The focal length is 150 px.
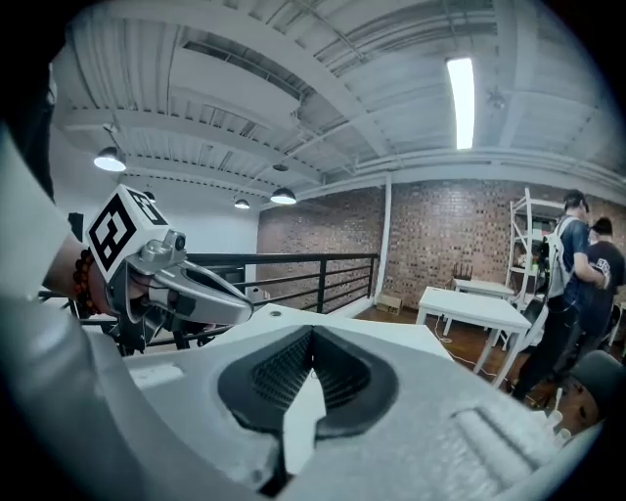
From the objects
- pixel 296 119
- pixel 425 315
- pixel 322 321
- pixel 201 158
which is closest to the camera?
pixel 322 321

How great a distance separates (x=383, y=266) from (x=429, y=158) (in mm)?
1954

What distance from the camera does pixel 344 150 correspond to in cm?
246.5

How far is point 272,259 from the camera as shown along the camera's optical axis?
3.833 ft

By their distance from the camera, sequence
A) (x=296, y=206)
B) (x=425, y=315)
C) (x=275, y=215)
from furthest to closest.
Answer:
(x=275, y=215) > (x=296, y=206) > (x=425, y=315)

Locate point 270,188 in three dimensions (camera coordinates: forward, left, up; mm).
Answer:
(4525, 1420, 2075)

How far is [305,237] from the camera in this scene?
4092mm

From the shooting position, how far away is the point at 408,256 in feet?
7.68

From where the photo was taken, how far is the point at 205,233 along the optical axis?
4.53 m

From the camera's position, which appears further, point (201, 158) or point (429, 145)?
point (201, 158)

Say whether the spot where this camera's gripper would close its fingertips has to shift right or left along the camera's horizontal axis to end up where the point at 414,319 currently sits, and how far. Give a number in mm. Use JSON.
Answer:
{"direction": "right", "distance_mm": 1606}

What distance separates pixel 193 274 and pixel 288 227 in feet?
15.16

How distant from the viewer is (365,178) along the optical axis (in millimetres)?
2717

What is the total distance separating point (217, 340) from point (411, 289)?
278.5 centimetres

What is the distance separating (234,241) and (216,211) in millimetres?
1283

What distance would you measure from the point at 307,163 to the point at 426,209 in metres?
2.70

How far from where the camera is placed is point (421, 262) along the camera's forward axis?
2.19m

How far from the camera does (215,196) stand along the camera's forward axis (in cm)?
456.6

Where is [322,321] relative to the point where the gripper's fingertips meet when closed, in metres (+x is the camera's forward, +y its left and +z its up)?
(0.511, -0.045, -0.256)

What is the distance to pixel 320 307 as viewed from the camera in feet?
5.56

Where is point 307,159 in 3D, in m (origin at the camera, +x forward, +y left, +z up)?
(3.007, 0.138, 2.060)

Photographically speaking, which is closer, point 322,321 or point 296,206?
point 322,321

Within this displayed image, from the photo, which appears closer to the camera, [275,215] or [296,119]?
[296,119]

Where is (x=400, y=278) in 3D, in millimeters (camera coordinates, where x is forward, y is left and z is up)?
(2419, -1563, -483)

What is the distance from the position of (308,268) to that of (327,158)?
2761mm

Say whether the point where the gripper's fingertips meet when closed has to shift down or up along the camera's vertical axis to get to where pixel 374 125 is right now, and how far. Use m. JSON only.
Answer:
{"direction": "up", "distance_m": 1.927}

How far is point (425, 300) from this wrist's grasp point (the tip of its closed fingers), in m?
1.14
